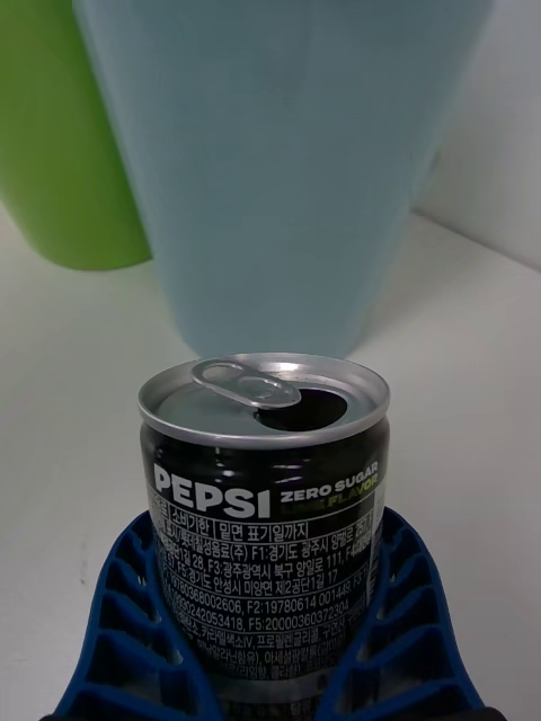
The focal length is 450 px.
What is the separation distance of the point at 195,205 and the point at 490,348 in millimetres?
239

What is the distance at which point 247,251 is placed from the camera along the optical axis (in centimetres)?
20.1

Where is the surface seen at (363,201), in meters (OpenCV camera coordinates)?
(0.040, -0.067, 0.183)

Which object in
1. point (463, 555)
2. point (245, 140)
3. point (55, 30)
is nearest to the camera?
point (245, 140)

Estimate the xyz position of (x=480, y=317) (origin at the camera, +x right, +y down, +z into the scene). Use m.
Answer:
(0.162, -0.035, 0.332)

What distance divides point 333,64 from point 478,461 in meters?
0.24

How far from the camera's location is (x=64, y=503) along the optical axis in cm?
25.8

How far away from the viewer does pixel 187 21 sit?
123mm

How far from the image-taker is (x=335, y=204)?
17.9 cm

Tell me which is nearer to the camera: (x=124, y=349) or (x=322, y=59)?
(x=322, y=59)

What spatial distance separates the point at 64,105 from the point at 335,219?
0.17 meters

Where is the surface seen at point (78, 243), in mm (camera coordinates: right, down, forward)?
(-137, -88, 322)

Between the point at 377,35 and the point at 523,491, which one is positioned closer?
the point at 377,35

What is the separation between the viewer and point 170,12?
123mm

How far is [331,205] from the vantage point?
18.0 centimetres

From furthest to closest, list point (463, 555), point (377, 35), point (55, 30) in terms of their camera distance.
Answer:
point (463, 555), point (55, 30), point (377, 35)

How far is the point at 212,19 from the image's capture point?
0.12 m

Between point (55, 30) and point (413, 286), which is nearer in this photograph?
point (55, 30)

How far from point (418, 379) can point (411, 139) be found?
17.5 centimetres

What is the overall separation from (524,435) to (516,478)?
1.22 inches

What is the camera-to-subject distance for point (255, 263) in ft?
0.68

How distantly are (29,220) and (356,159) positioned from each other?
25.3 centimetres

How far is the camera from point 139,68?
0.14 meters
